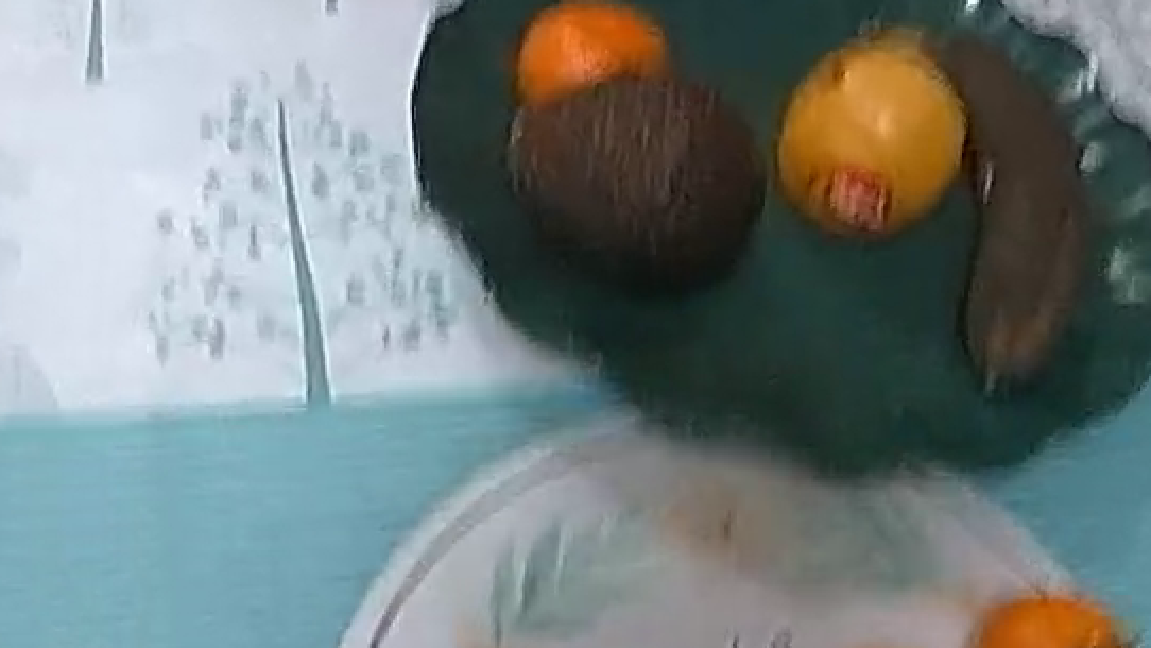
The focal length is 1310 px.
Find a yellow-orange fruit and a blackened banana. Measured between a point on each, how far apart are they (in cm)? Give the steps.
Yellow-orange fruit: pixel (869, 137), depth ≈ 35.7 cm
Blackened banana: pixel (1022, 213), depth ≈ 36.7 cm
Gap across the image ≈ 5.2 cm
Depth gap = 36.7 - 35.7 = 1.0 cm
Total distance = sqrt(gap across the image^2 + depth gap^2) = sqrt(5.2^2 + 1.0^2) = 5.3 cm
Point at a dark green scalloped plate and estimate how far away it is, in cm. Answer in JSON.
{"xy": [1115, 307], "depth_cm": 37.0}
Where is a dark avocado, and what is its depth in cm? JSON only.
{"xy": [631, 179], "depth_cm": 32.6}
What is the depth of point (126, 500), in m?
0.310
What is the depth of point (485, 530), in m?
0.319
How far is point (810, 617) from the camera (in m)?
0.316
